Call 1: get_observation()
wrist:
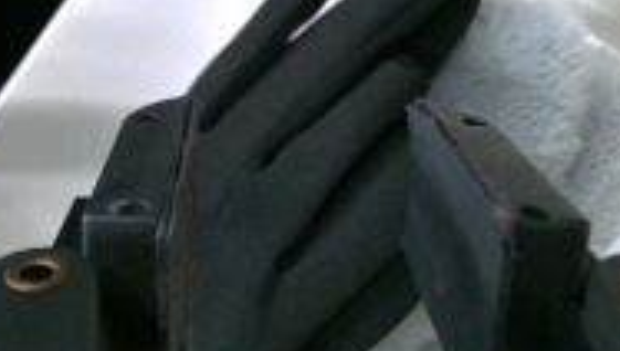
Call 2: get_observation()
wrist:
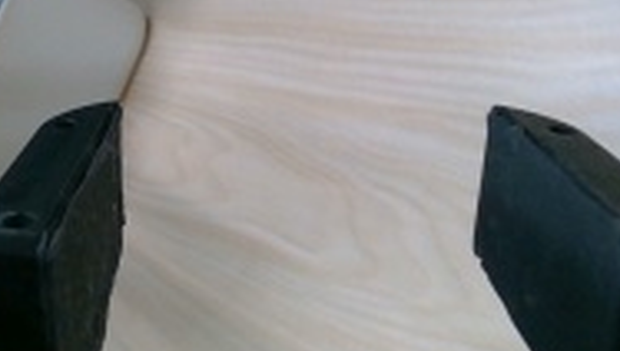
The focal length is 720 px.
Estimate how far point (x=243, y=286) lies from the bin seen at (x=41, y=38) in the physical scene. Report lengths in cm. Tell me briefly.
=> 20.6 centimeters
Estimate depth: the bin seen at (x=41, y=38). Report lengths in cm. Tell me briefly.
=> Around 40.0 centimeters.
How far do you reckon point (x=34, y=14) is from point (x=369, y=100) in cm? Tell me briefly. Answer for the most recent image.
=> ~22.5 centimeters
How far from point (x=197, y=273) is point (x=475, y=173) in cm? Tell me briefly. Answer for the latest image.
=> Approximately 14.7 centimeters.
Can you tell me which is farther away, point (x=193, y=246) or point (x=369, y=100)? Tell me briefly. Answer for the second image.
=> Point (x=193, y=246).
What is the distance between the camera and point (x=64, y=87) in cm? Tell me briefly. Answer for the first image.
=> 27.7 centimeters or so.
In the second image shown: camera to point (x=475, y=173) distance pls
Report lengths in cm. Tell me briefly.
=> It's roughly 23.1 centimeters from the lens.
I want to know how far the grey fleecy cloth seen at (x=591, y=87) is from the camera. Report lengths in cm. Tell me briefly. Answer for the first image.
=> 17.7 centimeters or so.
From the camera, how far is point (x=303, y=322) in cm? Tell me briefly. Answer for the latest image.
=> Roughly 26.6 centimeters.
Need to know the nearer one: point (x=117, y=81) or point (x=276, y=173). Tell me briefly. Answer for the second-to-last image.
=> That would be point (x=276, y=173).
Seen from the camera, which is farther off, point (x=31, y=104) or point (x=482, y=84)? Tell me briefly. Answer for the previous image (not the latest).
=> Point (x=31, y=104) lies farther out.
